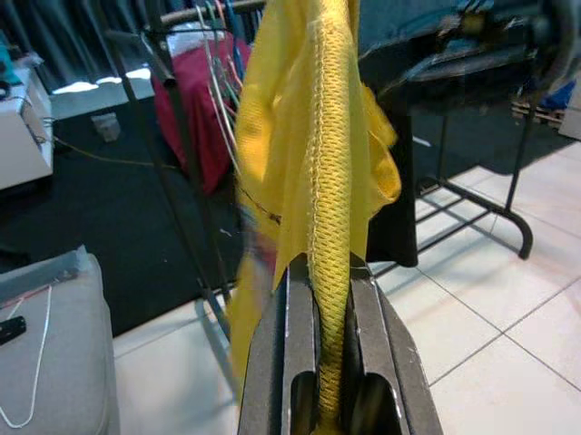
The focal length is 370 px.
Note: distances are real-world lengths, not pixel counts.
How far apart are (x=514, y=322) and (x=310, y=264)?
1.184m

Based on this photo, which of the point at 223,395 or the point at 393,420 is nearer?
the point at 393,420

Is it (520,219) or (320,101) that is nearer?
(320,101)

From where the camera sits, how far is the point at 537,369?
929 millimetres

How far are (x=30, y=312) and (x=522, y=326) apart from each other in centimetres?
123.9

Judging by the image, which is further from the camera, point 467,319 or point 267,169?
point 467,319

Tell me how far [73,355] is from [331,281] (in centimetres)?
80.1

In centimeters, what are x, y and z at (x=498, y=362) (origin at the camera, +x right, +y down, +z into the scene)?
(53.5, 38.7, 95.6)

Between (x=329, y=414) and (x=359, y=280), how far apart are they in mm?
28

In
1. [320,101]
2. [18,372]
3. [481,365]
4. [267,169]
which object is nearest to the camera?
[320,101]

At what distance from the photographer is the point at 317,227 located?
0.261ft

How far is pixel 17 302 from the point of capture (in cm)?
81.0

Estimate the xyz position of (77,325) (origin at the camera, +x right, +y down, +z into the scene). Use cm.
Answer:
(-44.5, 23.2, 75.9)

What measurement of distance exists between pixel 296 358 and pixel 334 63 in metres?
0.069

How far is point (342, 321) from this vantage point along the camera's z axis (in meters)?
0.076

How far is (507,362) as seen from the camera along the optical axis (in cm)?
95.1

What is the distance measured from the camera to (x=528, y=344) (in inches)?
38.84

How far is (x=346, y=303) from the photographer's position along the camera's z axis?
0.253 feet

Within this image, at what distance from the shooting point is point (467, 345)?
99.9 centimetres

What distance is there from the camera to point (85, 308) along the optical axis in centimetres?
80.1

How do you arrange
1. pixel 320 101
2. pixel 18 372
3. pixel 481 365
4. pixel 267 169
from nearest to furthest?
pixel 320 101, pixel 267 169, pixel 18 372, pixel 481 365

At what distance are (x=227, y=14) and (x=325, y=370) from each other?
0.551 meters

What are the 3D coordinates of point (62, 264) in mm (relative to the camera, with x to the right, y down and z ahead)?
(-508, 111, 809)
